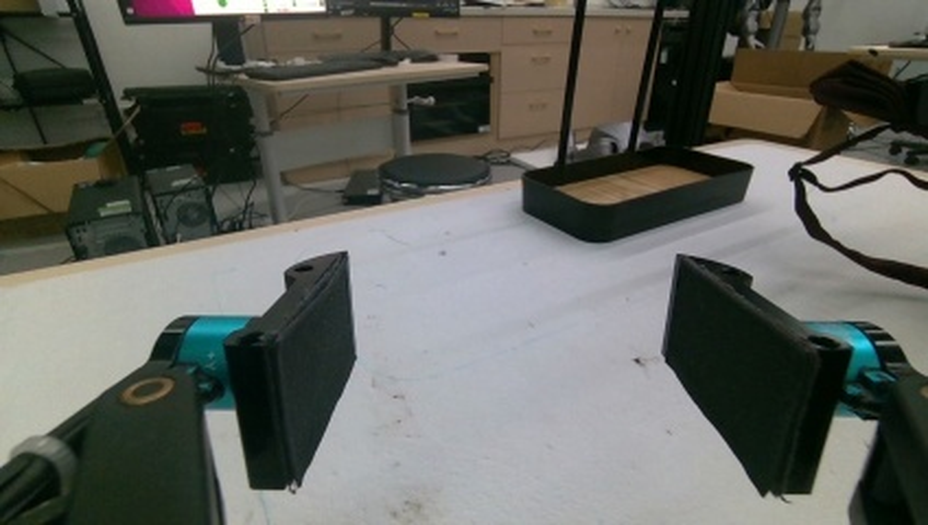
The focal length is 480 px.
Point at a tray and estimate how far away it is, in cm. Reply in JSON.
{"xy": [567, 197], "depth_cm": 35.3}
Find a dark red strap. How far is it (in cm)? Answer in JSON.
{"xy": [891, 267], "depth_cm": 28.5}
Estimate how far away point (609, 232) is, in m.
0.346
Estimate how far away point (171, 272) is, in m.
0.316
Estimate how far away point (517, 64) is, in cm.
271.3
